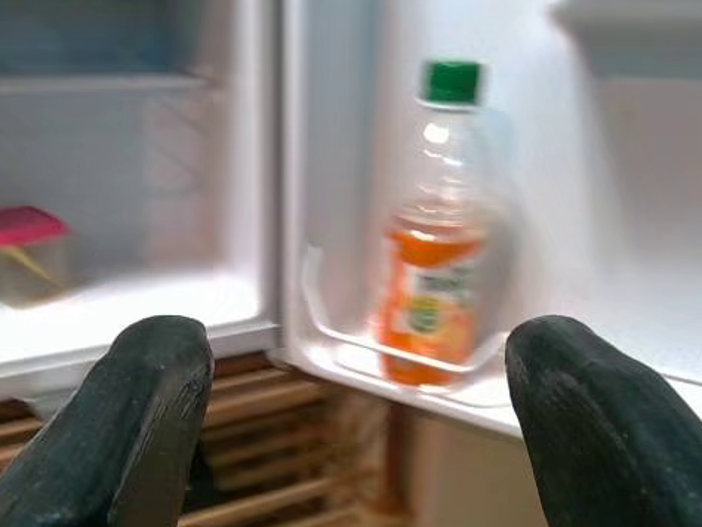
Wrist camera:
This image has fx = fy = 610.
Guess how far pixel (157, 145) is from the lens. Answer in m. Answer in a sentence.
The range from the camera to pixel (157, 145) is 0.601 metres.

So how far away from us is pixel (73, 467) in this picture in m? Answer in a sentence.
The range from the camera to pixel (73, 467) is 0.058 metres.

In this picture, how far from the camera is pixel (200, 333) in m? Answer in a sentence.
Along the camera's viewing axis, pixel (200, 333) is 0.092 metres out.

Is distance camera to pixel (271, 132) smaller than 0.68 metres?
yes

